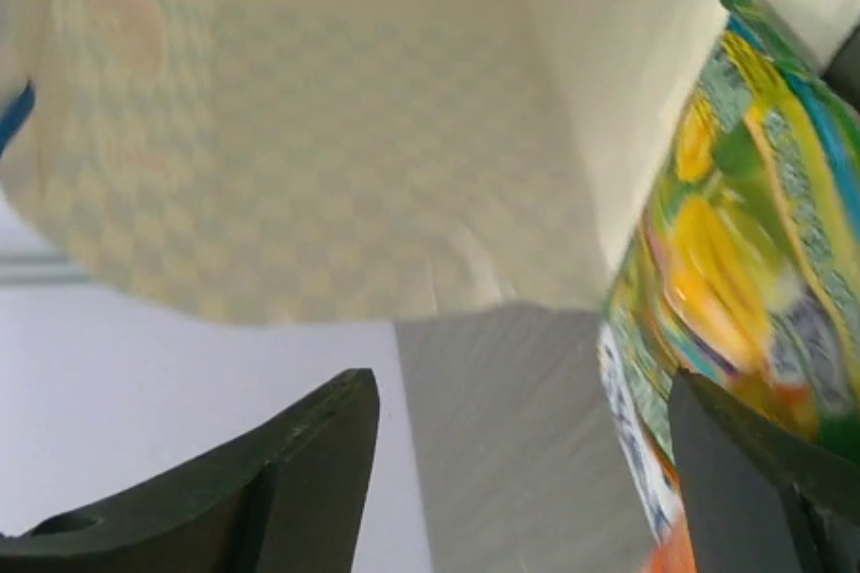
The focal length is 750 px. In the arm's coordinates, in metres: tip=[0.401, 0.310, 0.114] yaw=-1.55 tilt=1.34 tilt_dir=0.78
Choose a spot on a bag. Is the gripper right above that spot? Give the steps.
Bag: pixel (790, 274)
Going straight down, the gripper lands at: (786, 370)
Error right in the image ~ -0.001 m
Error up in the image ~ 0.022 m
Image right, in the arm's axes = (cos(yaw), sin(yaw)) = (cos(-1.55), sin(-1.55)) = (0.021, -1.000)
Image up, in the arm's axes = (-sin(yaw), cos(yaw)) = (1.000, 0.021)
Move = error right * image right + error up * image up = -0.001 * (0.021, -1.000) + 0.022 * (1.000, 0.021) = (0.022, 0.001) m
Target = tip + move = (0.401, 0.310) + (0.022, 0.001) = (0.423, 0.311) m
Length of the move = sqrt(0.022**2 + 0.001**2) = 0.022 m
Lined up (within 0.02 m)? 0.022 >= 0.02, so no
